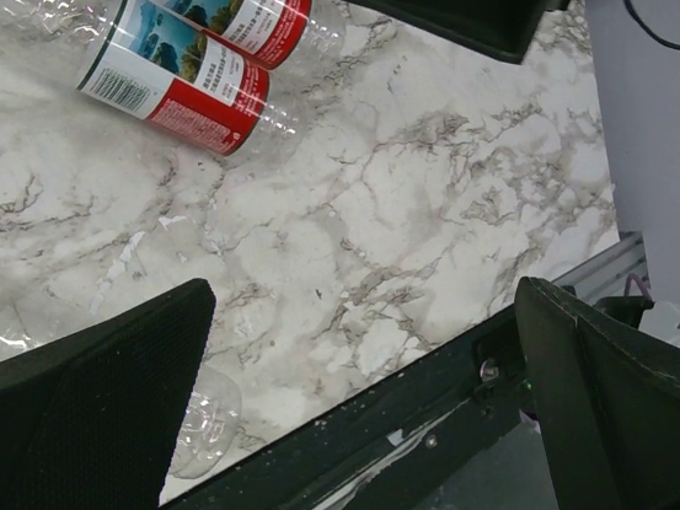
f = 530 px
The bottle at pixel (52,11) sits 28.2 cm from the gripper's fingertips.
